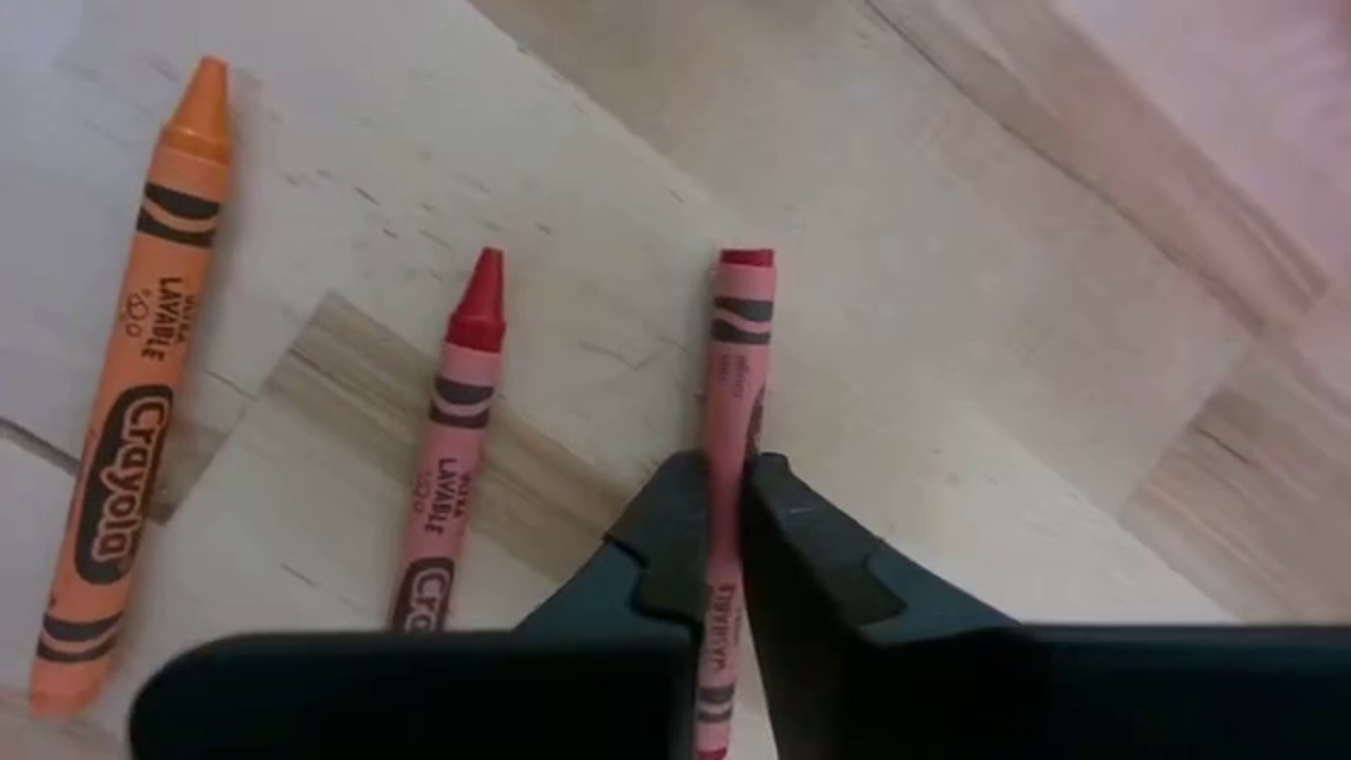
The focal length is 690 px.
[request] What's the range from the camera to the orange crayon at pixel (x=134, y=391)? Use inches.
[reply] 3.3
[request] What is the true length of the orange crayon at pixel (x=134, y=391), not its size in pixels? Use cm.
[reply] 8.6
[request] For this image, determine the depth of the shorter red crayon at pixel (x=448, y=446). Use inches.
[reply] 3.6
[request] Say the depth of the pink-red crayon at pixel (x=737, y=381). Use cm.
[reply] 9.4
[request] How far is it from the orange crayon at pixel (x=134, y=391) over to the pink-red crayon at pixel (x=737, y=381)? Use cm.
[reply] 7.6
